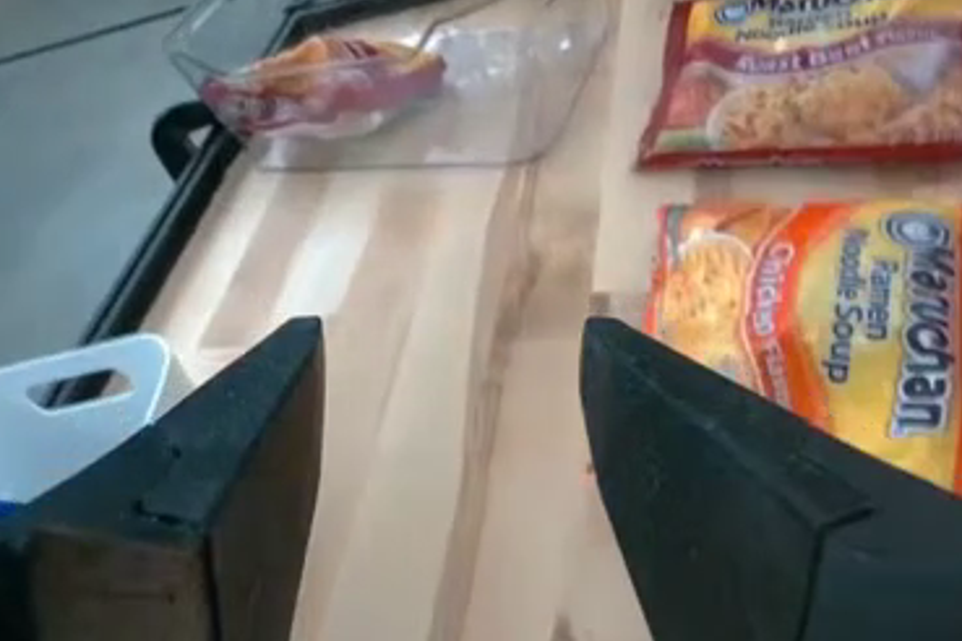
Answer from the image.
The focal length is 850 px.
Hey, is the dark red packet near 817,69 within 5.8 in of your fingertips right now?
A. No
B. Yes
A
